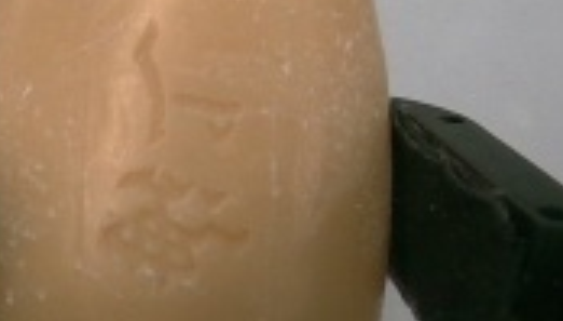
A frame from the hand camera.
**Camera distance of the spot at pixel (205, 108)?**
Approximately 8.5 cm.

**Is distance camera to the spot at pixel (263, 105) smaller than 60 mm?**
no

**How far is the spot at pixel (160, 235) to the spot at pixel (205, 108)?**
My estimate is 1.6 cm.

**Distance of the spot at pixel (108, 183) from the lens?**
Around 8.1 cm.

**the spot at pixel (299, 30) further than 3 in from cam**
yes

